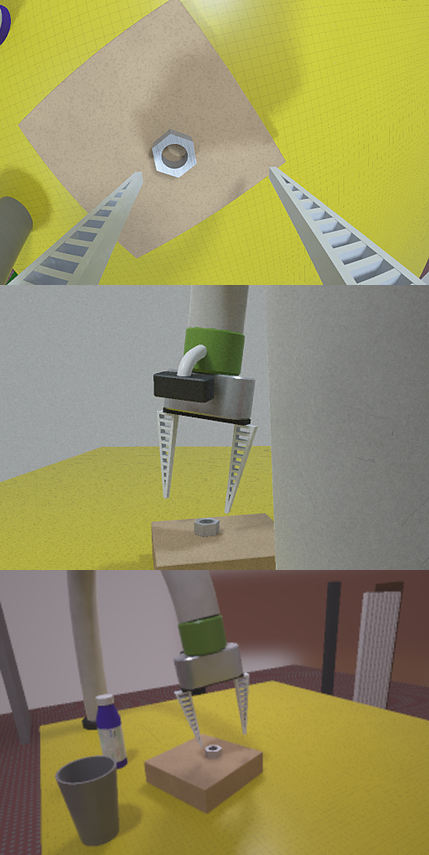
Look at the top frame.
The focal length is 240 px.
Operator: Is the robot's tool lined up with the nut located at (x=177, y=165), allowing 4 centimetres of error?
Robot: yes
